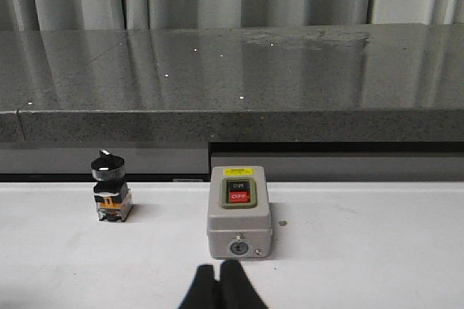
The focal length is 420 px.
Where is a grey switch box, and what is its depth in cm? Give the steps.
Pixel: (239, 231)
Opposite edges: (207, 212), (269, 212)
Size in pixels = 269 − 207 = 62 px
Real size ≈ 5.6 cm
Depth = focal length × real size ÷ size in pixels = 420 × 5.6 ÷ 62 = 37.9 cm
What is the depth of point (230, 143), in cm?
52.2
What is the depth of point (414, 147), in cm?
50.6
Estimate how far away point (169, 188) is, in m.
0.525
